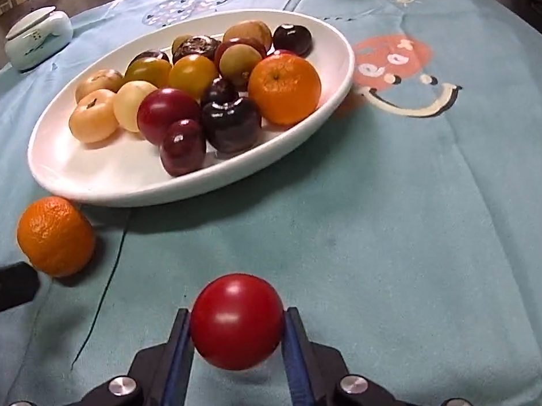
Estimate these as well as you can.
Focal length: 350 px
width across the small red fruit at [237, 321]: 1.2 in
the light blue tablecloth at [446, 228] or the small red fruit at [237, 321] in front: the small red fruit
